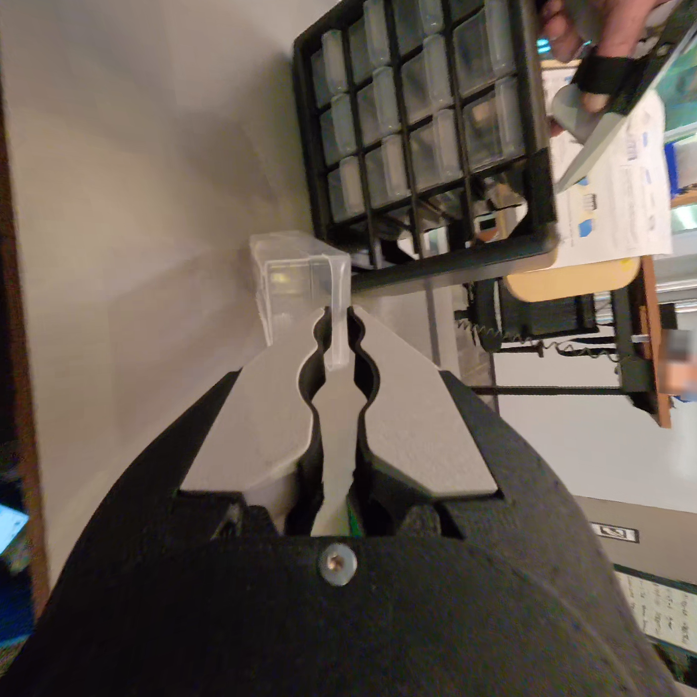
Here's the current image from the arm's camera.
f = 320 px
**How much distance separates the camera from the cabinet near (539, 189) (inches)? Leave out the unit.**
9.1

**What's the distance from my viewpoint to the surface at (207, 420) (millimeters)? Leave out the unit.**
78

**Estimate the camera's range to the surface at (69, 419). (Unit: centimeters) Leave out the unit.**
16.1

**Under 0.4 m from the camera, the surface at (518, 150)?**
Yes.

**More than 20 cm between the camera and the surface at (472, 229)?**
Yes.

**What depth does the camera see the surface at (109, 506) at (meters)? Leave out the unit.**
0.060

